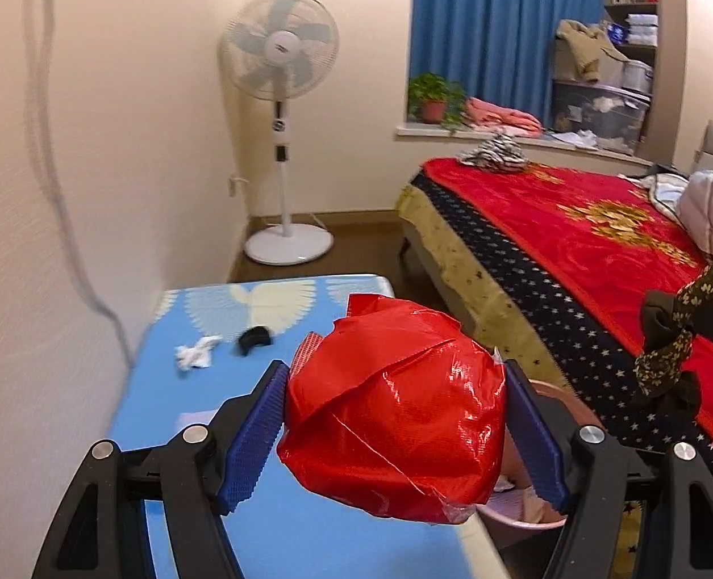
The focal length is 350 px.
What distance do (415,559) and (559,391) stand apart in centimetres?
33.9

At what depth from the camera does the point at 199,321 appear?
609 mm

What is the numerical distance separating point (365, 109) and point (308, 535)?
161.4 centimetres

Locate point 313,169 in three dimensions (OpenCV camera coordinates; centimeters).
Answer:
(-21.7, -57.6, 161.6)

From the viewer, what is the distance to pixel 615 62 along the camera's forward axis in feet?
5.175

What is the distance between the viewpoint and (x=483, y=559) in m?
0.261

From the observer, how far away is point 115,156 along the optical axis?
45.3 centimetres

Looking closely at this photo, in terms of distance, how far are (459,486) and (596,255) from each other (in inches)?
25.08

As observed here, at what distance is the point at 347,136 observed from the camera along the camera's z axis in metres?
1.550

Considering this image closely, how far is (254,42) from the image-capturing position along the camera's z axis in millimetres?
975

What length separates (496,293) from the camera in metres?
0.677

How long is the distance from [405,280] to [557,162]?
1.254 m

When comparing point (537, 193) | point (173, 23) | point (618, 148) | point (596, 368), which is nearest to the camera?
point (596, 368)

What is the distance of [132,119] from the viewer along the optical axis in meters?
0.491

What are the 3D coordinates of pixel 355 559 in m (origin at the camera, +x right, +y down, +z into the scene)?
(-0.011, 0.277, 0.279)

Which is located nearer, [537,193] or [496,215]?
[496,215]

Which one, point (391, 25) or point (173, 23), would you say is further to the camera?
point (391, 25)

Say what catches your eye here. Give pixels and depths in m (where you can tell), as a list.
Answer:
- crumpled red plastic bag (396,415): 0.096 m
- blue table (328,557): 0.282 m
- pink bin (546,391)
